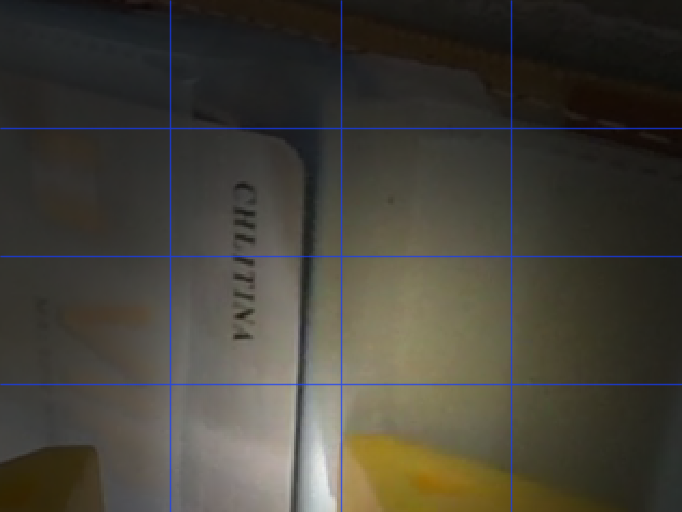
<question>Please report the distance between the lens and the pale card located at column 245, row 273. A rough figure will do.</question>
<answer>4 in.</answer>
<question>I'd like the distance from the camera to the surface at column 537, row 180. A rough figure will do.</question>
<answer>3 in.</answer>
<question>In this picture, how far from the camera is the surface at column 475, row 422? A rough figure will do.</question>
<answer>4 in.</answer>
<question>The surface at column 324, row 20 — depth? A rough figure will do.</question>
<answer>3 in.</answer>
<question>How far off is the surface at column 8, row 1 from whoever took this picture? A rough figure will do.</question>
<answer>4 in.</answer>
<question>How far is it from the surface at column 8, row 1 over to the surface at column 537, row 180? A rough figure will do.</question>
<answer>2 in.</answer>
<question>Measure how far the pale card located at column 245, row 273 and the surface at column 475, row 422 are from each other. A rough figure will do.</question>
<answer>1 in.</answer>
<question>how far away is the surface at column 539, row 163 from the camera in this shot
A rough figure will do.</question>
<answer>3 in.</answer>
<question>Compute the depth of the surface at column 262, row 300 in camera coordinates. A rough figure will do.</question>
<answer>4 in.</answer>
